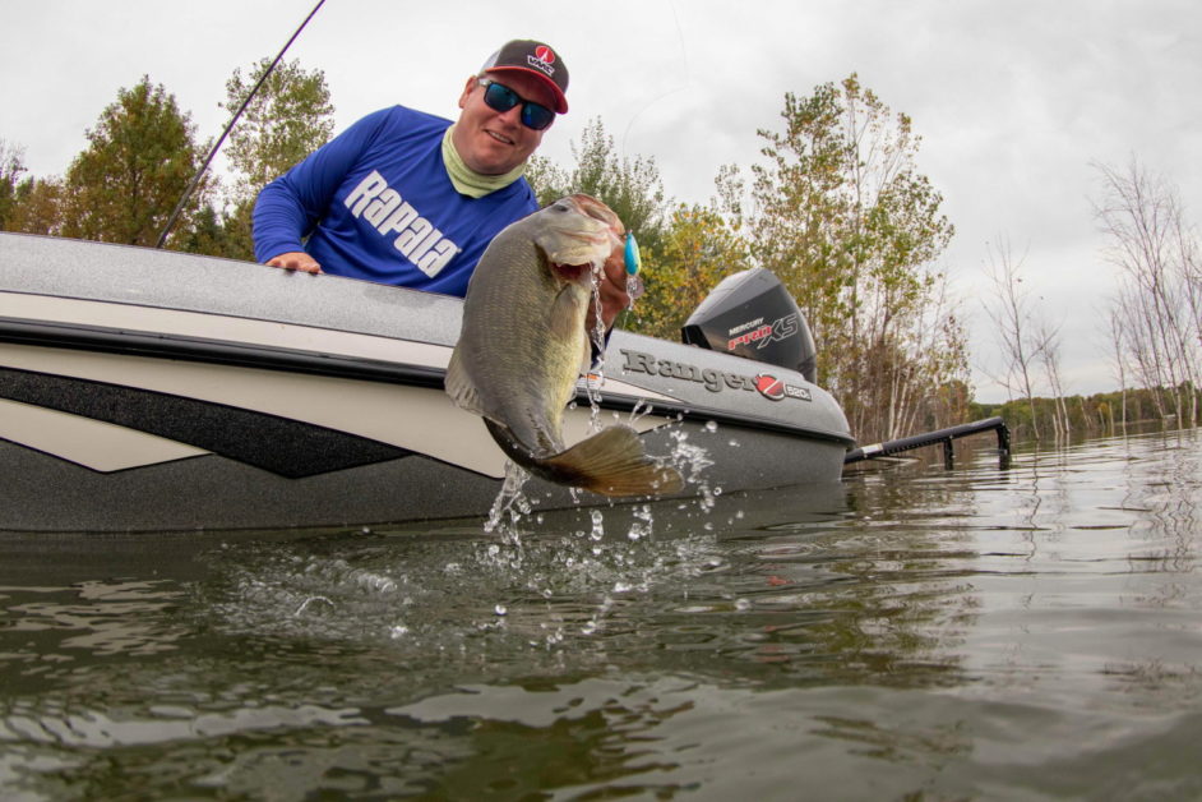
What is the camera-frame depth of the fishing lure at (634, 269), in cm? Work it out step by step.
Edge pixels: (630, 232), (635, 300)
Physical span across the line of sight ≈ 18.0 cm
Span in the image = sqrt((635 - 630)^2 + (300 - 232)^2) = 68 px
Focal length ≈ 850 px
Distance = focal length * physical span / span in the image = 850 * 18.0 / 68 = 225.0 cm
